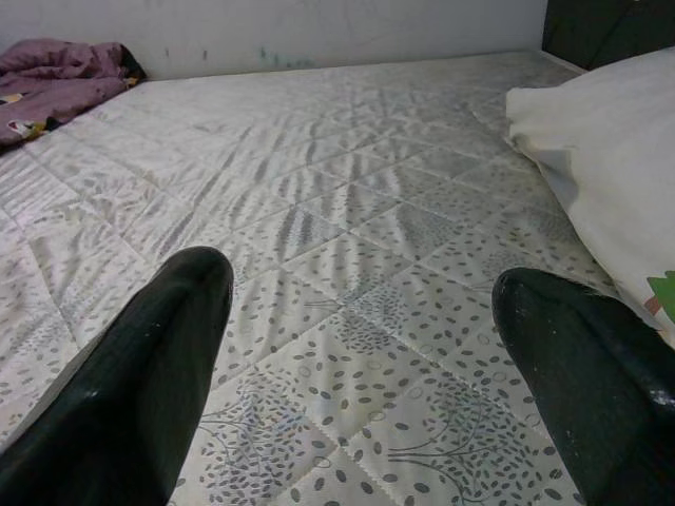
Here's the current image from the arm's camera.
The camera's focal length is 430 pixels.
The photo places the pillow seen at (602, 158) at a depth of 432 millimeters.
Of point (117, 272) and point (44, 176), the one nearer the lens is point (117, 272).
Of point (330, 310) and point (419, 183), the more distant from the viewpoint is point (419, 183).
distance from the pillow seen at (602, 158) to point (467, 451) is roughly 330 millimeters
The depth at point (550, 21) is 1194 millimeters.
